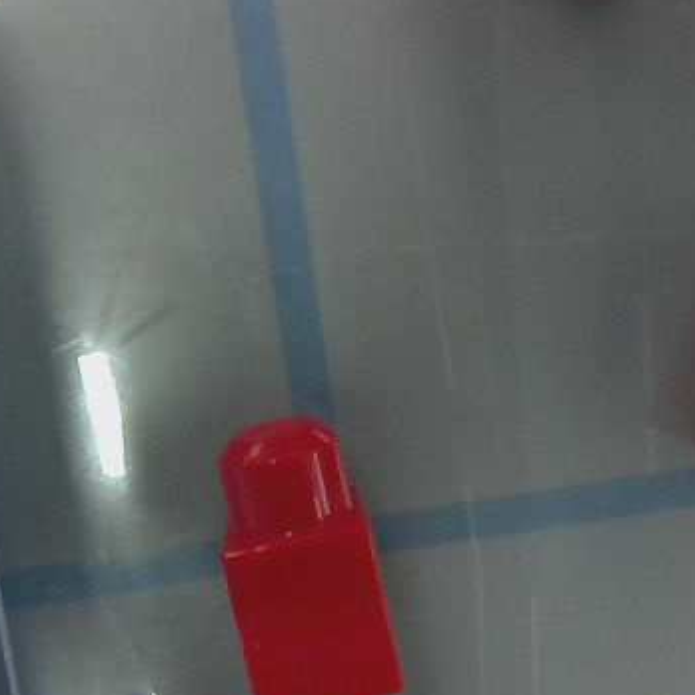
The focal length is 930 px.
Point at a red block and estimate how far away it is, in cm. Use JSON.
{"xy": [302, 566], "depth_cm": 18.5}
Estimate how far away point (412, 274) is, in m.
0.21
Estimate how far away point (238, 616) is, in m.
0.19
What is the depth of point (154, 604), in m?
0.23
